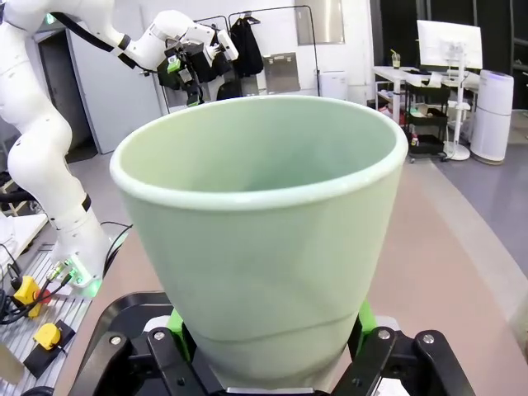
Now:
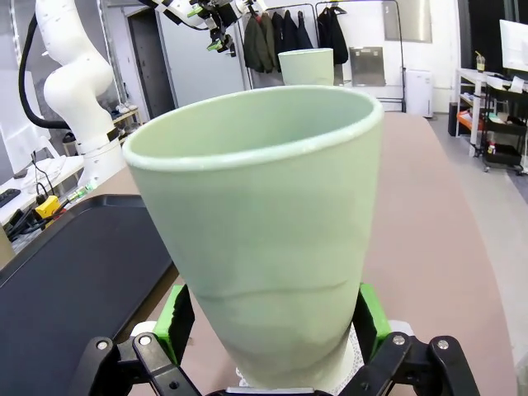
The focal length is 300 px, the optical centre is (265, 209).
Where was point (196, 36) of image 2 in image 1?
[109, 58]
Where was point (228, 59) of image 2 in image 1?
[142, 79]
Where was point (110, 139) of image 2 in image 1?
[86, 209]
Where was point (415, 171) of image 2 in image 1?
[415, 222]
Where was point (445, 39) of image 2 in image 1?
[357, 38]
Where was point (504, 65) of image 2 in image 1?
[422, 62]
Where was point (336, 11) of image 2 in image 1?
[249, 21]
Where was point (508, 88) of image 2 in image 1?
[427, 83]
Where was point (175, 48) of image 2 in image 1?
[87, 72]
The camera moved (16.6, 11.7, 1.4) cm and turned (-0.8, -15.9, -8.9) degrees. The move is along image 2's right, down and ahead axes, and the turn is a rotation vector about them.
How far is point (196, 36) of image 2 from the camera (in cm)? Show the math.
In image 1: (109, 58)
Lens distortion: too large to triangulate
Depth by eye: about 351.4 cm
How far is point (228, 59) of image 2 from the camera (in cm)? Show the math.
In image 1: (142, 79)
Lens distortion: too large to triangulate
Depth by eye: about 365.0 cm
